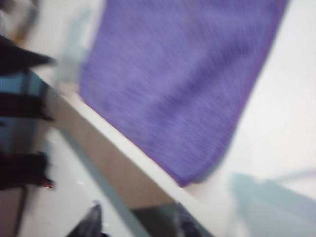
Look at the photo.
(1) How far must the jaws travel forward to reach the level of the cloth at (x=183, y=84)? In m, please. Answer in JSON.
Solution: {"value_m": 0.133}
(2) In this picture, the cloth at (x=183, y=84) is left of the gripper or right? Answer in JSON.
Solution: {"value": "right"}
